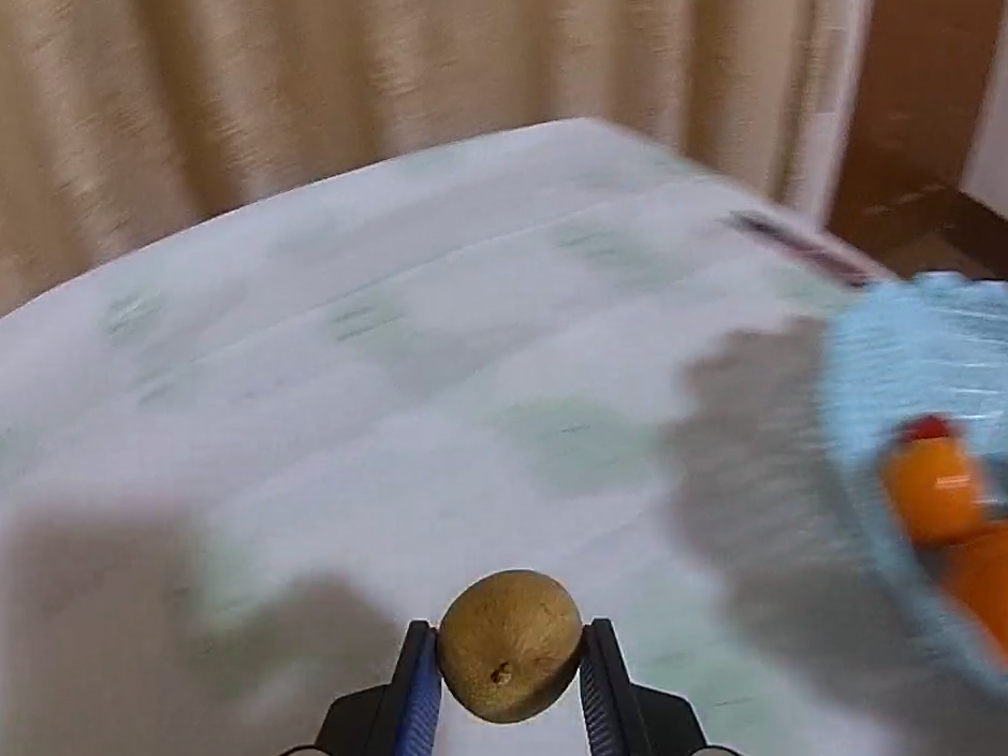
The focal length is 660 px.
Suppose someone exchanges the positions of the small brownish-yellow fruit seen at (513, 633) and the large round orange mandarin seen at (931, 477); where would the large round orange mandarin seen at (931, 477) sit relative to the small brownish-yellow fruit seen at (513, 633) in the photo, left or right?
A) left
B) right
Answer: A
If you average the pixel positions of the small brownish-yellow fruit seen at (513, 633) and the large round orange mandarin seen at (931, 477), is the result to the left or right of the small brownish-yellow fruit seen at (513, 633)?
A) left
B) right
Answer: B
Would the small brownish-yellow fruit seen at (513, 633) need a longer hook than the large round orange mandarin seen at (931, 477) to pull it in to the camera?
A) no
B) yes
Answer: A
